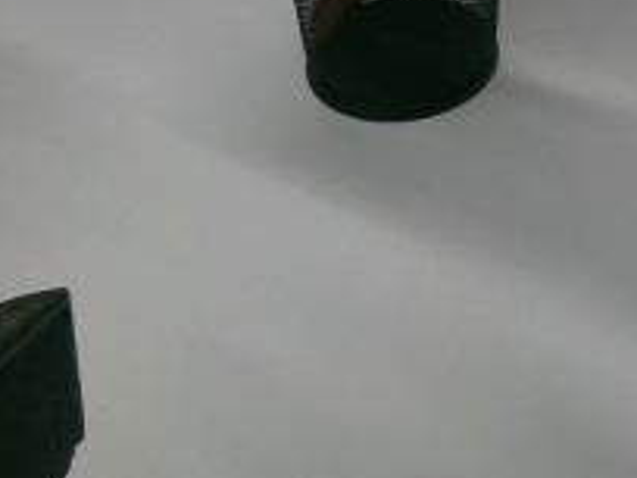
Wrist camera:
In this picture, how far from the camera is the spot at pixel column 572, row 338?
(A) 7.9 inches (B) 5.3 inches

(A) 7.9 inches

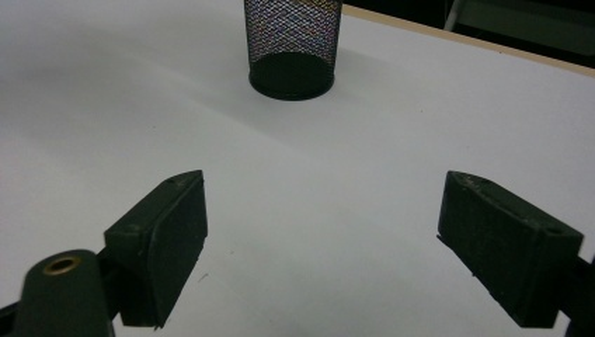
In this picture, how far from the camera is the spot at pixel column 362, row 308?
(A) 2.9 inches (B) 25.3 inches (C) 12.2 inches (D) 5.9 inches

(D) 5.9 inches

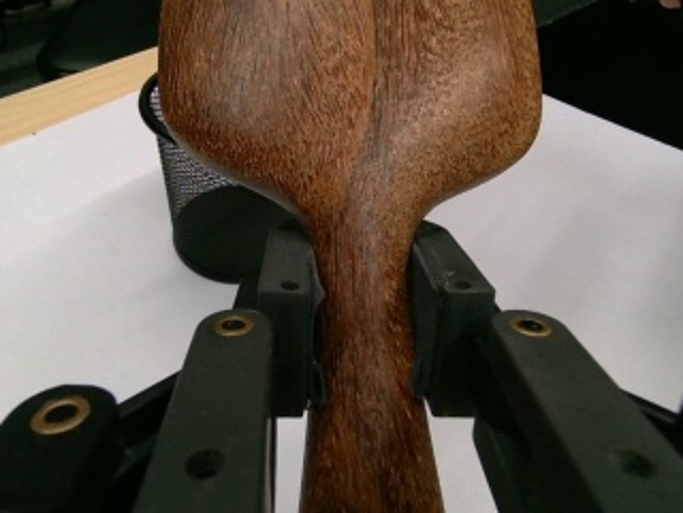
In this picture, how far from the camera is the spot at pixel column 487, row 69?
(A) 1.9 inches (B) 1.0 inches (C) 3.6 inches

(C) 3.6 inches

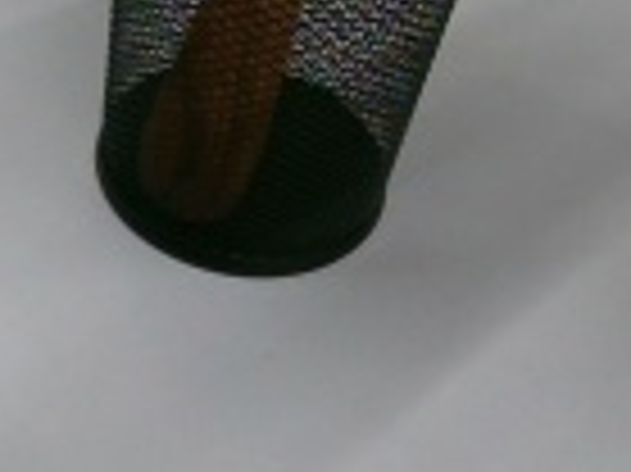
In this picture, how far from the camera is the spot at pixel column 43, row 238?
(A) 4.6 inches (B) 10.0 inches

(B) 10.0 inches

